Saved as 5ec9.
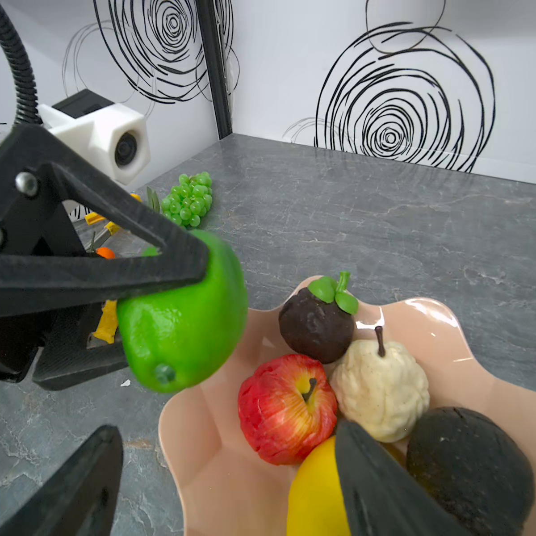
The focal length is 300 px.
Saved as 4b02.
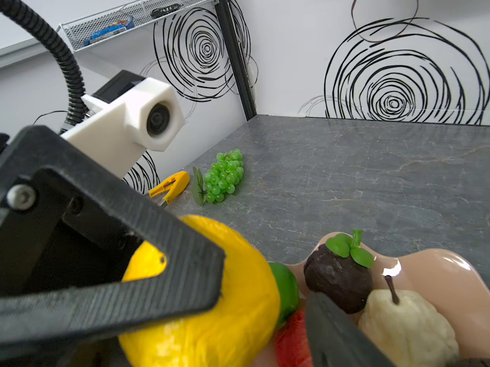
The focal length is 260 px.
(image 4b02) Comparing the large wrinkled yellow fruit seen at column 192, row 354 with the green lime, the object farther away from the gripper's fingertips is the green lime.
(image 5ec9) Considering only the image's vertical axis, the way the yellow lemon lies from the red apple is down.
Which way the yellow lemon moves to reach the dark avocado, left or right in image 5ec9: right.
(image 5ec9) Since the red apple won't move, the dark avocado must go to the left in the image to meet it.
